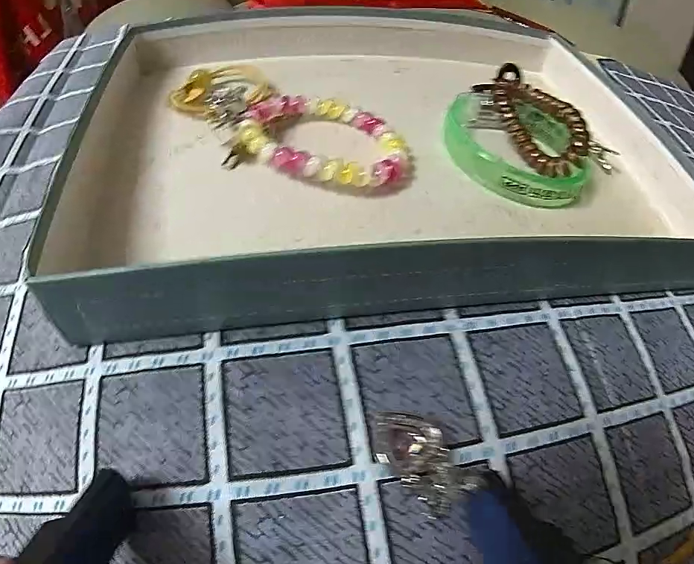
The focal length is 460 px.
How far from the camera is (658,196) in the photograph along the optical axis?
0.217 meters

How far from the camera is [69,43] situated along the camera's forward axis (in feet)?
0.986

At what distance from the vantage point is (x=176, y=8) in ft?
1.721

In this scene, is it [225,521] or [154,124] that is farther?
[154,124]

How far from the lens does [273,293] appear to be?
0.422ft

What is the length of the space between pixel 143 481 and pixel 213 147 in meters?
0.145

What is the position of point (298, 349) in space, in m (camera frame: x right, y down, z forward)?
(-0.015, 0.020, 0.139)

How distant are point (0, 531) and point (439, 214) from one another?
0.623 feet

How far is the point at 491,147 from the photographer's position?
217 millimetres

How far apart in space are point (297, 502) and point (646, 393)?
0.427 feet

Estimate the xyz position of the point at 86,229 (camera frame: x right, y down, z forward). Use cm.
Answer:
(-9.4, -2.2, 14.8)

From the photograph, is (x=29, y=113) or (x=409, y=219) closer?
(x=409, y=219)

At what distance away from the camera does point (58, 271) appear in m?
0.123

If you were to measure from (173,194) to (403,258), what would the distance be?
10.2 cm

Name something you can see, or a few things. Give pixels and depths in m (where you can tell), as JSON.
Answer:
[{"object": "brown bead bracelet", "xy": [539, 126]}, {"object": "grey-green tray", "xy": [368, 286], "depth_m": 0.134}, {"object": "yellow hair clip", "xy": [211, 89], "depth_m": 0.233}, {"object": "clear silver hair clip", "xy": [416, 454]}, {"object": "green bangle", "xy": [515, 175]}]

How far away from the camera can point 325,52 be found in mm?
273

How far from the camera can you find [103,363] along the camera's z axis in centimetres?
12.9

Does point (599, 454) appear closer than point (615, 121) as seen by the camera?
Yes
